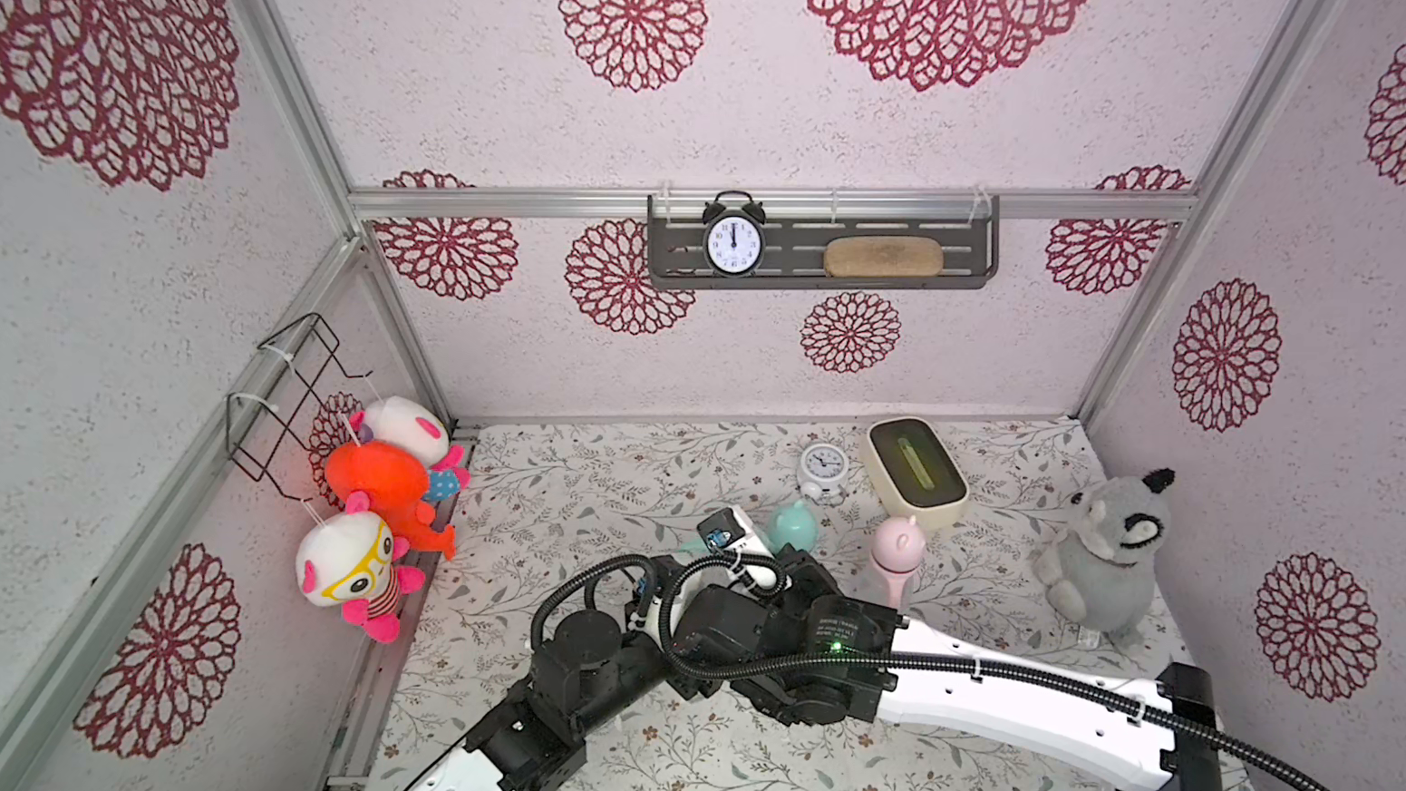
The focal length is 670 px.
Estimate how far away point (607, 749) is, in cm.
86.6
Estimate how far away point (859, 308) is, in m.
1.115
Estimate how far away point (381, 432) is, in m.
0.955
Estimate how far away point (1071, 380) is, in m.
1.223
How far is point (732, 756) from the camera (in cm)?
86.3
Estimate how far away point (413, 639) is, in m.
0.968
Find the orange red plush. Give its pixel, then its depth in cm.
(388, 473), 90.9 cm
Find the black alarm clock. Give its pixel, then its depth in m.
(734, 242), 0.914 m
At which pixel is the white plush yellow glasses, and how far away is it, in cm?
(350, 560), 81.7 cm
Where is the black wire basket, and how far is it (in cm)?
(256, 430), 74.5 cm
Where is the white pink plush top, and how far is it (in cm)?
(391, 420), 95.4 cm
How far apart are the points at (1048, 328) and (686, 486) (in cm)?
66.7
